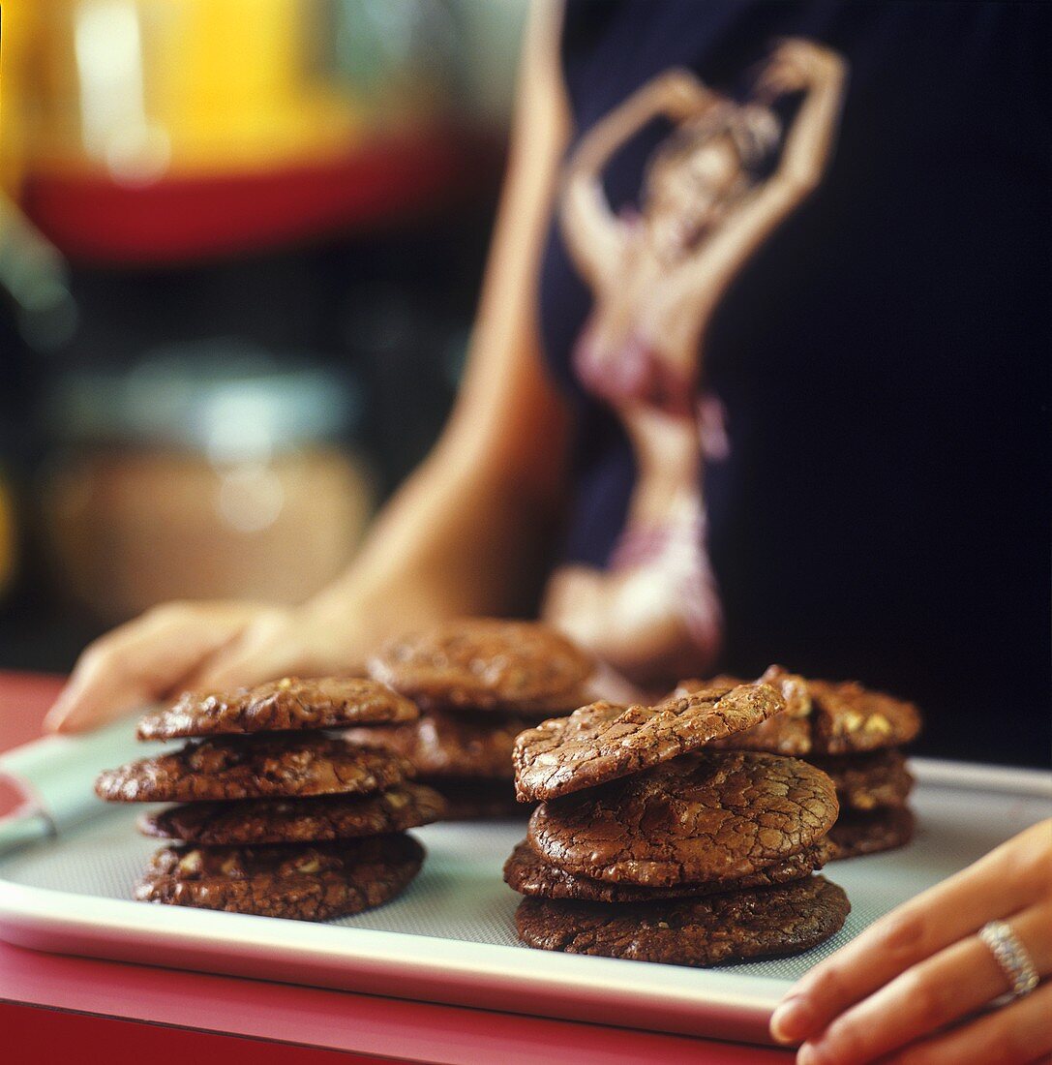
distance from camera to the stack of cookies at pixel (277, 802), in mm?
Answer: From the viewpoint of this photo, the stack of cookies at pixel (277, 802) is 579 millimetres away.
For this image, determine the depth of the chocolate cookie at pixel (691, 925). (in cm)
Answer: Measured from the camera, the chocolate cookie at pixel (691, 925) is 54 centimetres away.
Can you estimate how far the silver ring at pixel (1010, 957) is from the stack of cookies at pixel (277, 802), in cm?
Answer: A straight line from the stack of cookies at pixel (277, 802) to the silver ring at pixel (1010, 957) would be 20 centimetres long.
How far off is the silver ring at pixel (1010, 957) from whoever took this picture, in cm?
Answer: The distance from the camera to the silver ring at pixel (1010, 957) is 50 centimetres.
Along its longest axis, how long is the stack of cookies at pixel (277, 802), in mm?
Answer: Measured along its longest side, the stack of cookies at pixel (277, 802) is about 93 millimetres.
